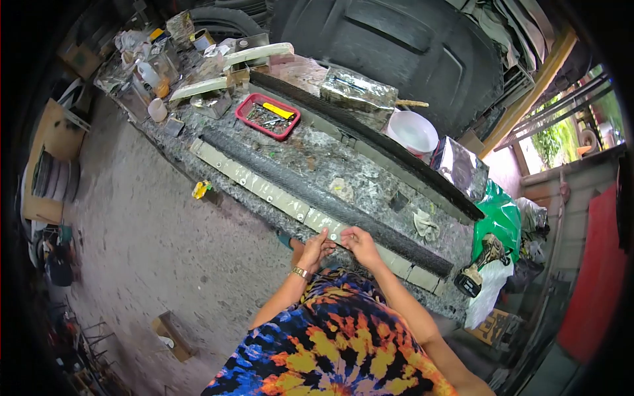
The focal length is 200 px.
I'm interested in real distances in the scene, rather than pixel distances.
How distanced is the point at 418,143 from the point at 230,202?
1342 millimetres

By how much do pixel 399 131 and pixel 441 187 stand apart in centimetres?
24.2

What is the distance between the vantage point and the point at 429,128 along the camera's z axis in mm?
557

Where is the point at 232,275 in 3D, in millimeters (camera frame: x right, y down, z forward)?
(-680, 550, 1335)

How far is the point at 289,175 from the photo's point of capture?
625 millimetres

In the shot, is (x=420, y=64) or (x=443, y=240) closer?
(x=443, y=240)

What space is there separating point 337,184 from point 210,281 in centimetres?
133.2

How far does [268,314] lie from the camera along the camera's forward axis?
0.391 metres

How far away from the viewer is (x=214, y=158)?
0.602m

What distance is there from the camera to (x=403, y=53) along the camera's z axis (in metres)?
1.031

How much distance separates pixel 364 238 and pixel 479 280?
0.524 meters

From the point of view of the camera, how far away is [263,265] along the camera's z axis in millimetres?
1362

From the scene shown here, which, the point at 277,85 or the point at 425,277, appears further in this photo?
the point at 277,85

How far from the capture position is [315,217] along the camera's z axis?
1.921ft

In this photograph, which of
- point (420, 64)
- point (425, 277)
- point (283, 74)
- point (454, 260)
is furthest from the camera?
point (420, 64)

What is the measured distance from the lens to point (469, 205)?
1.885 feet

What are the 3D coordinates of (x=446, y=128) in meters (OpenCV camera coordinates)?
(0.909, -0.549, 1.234)

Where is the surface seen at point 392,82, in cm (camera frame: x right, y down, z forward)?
(49.8, -87.2, 123.0)

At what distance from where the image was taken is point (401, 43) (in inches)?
37.63

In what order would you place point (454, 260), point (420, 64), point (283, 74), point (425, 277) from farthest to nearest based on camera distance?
point (420, 64) > point (283, 74) > point (454, 260) > point (425, 277)

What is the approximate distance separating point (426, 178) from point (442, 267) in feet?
1.022

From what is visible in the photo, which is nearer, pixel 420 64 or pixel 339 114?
pixel 339 114

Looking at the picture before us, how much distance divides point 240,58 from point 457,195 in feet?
3.266
